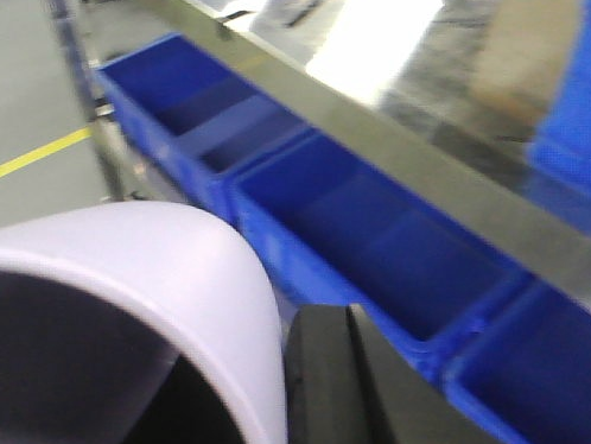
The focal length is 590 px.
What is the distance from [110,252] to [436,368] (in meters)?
0.727

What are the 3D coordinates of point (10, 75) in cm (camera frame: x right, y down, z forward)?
(-114.7, -59.0, 231.1)

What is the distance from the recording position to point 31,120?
2.087m

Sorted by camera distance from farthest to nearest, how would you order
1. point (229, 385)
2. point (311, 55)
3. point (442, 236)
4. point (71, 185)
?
point (71, 185) > point (442, 236) > point (311, 55) > point (229, 385)

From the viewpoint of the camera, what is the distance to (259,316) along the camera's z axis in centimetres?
11.0

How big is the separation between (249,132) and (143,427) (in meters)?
1.257

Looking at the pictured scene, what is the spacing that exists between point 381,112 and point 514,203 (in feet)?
0.448

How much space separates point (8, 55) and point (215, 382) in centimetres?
273.7

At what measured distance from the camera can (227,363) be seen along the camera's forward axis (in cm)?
8.1

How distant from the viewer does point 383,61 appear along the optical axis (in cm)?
59.9

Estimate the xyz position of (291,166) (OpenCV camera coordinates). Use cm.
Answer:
(-0.8, -9.8, 103.4)

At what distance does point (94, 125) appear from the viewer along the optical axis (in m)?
1.373

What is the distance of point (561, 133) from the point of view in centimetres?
42.6

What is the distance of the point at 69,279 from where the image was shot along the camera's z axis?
77 millimetres

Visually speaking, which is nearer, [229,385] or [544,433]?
[229,385]

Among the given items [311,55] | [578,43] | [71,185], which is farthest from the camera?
[71,185]

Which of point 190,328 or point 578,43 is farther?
point 578,43

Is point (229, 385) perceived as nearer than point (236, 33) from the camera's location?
Yes

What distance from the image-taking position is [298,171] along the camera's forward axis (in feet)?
3.455

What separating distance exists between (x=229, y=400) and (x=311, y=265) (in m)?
0.785

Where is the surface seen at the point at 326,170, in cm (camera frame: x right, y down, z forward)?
(5.9, -9.8, 110.4)

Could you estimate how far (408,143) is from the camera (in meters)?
0.484

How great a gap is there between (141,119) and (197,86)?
1.087 feet
